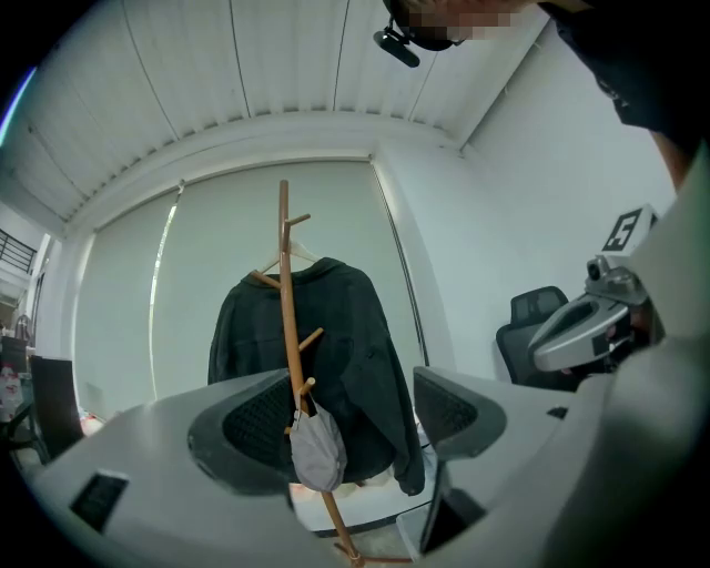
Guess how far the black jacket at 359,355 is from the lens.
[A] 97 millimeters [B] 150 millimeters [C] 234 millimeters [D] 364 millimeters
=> D
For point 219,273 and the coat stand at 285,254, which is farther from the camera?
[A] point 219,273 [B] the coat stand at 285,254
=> A
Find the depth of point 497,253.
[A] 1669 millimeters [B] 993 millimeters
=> B
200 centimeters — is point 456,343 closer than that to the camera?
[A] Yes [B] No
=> A
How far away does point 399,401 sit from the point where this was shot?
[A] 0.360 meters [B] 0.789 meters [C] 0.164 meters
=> A
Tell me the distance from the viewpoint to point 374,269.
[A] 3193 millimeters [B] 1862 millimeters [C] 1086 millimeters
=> C
